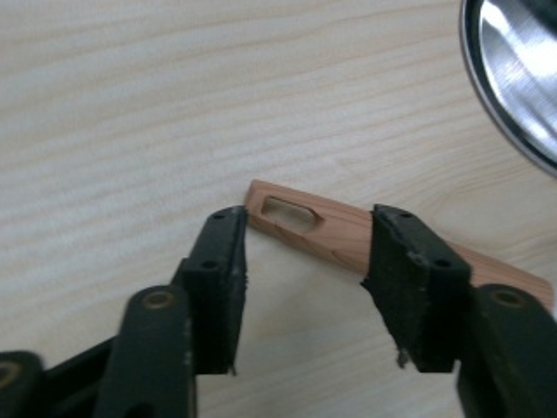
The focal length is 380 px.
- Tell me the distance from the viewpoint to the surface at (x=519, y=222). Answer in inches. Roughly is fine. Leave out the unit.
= 7
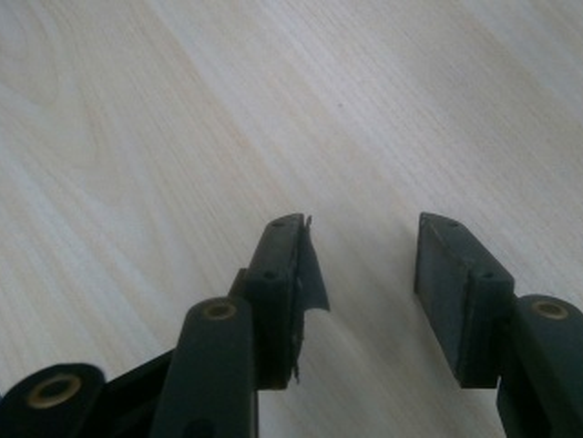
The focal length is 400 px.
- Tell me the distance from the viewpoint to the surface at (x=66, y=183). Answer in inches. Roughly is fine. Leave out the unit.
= 6
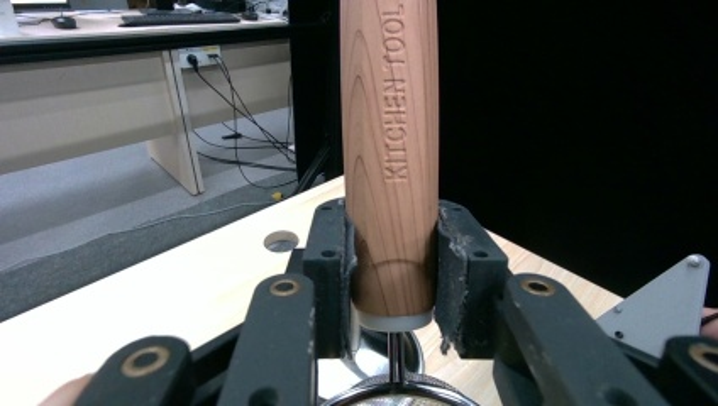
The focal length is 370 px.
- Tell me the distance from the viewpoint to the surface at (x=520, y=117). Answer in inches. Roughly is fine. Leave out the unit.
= 28
